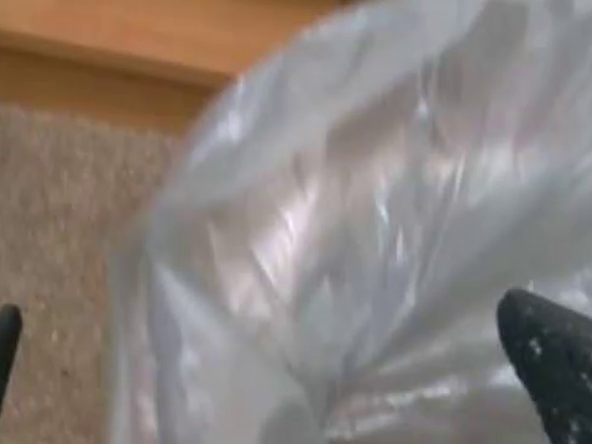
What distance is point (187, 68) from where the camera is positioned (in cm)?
44.3

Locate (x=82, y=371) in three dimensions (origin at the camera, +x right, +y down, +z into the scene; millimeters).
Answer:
(-144, 75, 386)

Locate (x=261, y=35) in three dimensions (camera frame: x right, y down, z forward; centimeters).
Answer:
(-2.8, -10.9, 47.8)

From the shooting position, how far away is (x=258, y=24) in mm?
484

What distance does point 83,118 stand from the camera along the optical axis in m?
0.474

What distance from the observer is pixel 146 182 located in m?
0.468

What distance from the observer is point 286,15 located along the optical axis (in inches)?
19.56

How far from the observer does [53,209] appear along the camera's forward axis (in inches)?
17.00

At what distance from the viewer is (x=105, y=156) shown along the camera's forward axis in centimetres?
46.7

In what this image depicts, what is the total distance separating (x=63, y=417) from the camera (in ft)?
1.208

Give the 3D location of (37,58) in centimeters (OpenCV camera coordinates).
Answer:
(-19.5, -9.3, 43.6)

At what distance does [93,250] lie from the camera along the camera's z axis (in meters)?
0.427
